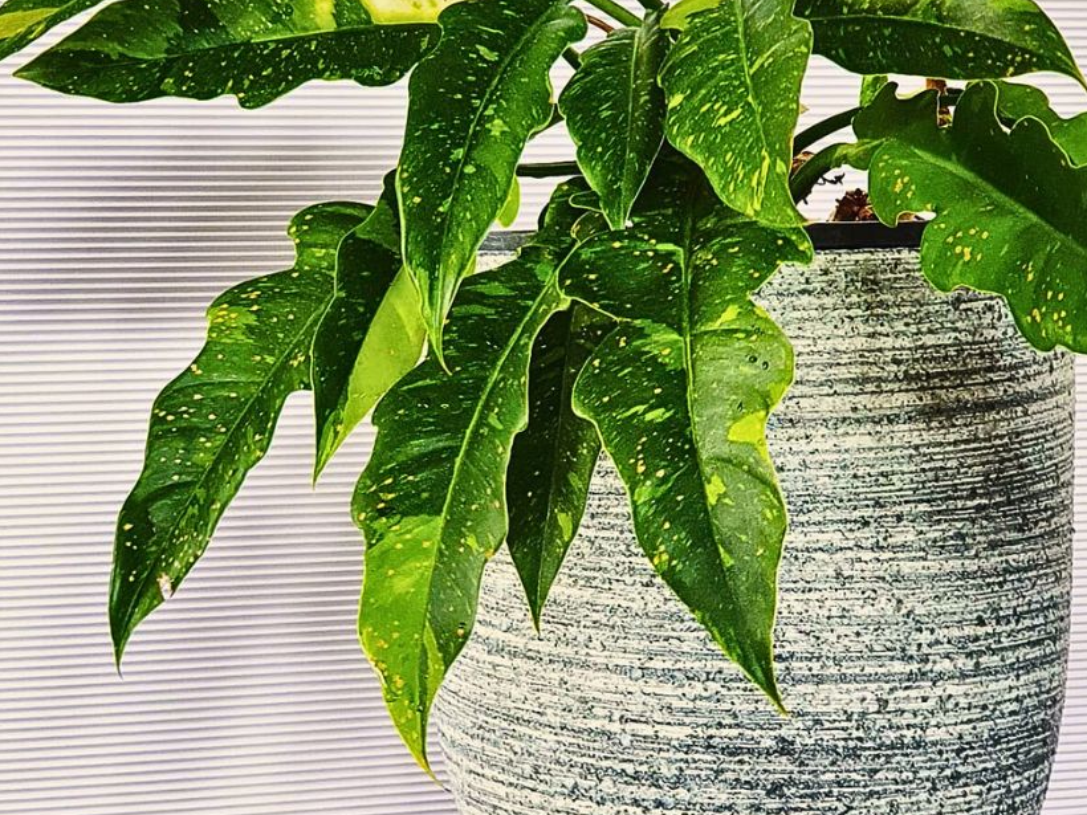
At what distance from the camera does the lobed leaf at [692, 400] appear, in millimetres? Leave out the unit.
747
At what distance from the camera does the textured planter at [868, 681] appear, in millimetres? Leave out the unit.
825
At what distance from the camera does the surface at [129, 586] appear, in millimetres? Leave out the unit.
839
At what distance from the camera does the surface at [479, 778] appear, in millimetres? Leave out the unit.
876
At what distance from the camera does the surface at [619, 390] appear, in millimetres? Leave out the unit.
756
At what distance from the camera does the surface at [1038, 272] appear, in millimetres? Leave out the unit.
760
